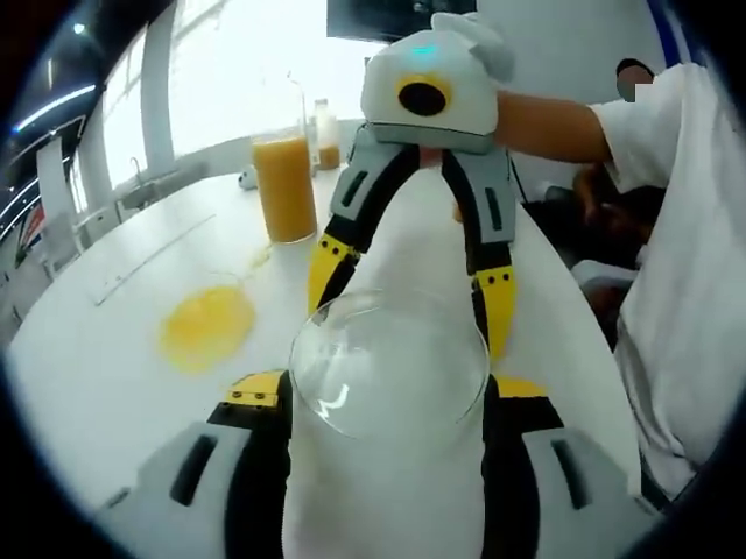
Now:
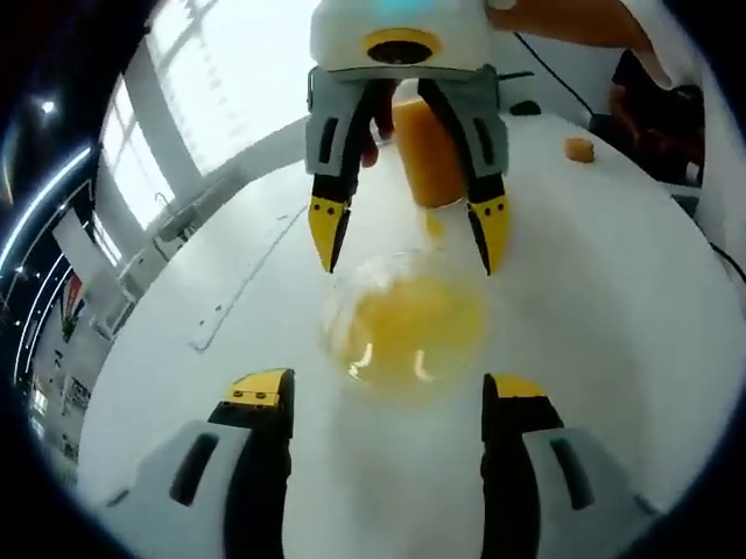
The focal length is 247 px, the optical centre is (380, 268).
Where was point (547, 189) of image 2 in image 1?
[390, 245]
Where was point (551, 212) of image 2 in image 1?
[367, 269]
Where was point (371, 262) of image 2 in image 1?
[203, 275]
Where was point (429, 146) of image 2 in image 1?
[273, 186]
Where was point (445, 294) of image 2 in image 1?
[218, 313]
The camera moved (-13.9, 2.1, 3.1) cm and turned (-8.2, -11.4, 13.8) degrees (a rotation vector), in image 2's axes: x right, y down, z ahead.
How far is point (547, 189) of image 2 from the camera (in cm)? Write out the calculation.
In image 1: (390, 245)
Lens distortion: too large to triangulate
Depth ~ 22.6 cm
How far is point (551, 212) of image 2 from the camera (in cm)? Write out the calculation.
In image 1: (367, 269)
Lens distortion: too large to triangulate
Depth ~ 19.7 cm
